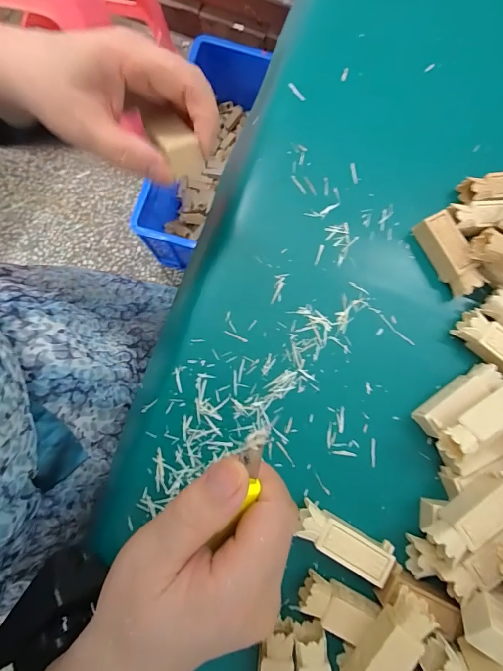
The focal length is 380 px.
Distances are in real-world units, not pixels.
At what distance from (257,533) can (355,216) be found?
0.226m

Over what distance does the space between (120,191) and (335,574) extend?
1098 mm

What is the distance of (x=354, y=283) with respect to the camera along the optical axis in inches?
10.92

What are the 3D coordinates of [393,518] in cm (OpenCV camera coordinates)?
(9.6, 12.2, 25.5)

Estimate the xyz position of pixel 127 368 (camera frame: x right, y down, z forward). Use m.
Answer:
(-0.119, 0.031, 0.381)

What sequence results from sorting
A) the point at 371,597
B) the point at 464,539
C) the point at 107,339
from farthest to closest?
the point at 107,339 > the point at 371,597 > the point at 464,539

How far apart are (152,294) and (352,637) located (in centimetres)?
36.5

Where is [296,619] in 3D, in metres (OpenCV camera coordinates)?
(0.029, 0.177, 0.244)

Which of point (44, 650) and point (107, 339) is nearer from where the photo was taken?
point (44, 650)

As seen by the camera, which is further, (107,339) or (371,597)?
(107,339)

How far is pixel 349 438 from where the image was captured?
263 mm

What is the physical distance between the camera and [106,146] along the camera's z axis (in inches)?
8.41

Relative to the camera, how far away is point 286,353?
26.9 cm

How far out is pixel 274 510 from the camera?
0.533ft

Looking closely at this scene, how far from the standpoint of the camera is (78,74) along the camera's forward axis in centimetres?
19.8

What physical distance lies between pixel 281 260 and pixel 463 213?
136 millimetres

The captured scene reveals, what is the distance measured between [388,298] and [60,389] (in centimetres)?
26.2

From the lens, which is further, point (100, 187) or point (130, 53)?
point (100, 187)

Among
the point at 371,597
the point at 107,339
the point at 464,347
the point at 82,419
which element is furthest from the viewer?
the point at 107,339

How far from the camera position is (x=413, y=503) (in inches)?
10.14

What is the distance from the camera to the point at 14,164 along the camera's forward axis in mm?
1087

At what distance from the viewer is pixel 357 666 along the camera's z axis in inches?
8.54

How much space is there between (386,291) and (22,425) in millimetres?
252
